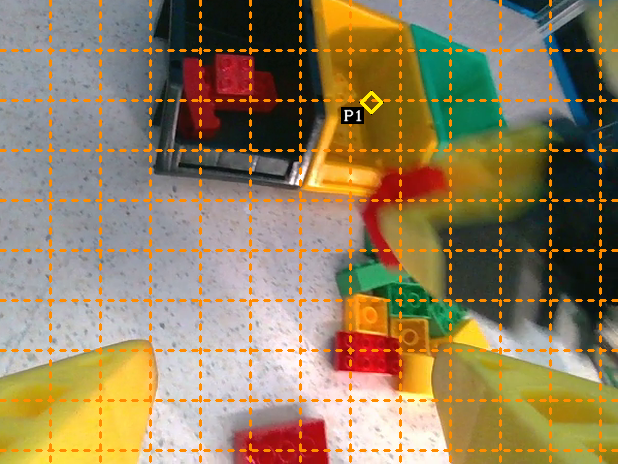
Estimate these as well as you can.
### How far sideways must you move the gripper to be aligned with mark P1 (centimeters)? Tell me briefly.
For mark P1: 8.4 centimeters right.

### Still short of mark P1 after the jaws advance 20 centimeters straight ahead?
Yes.

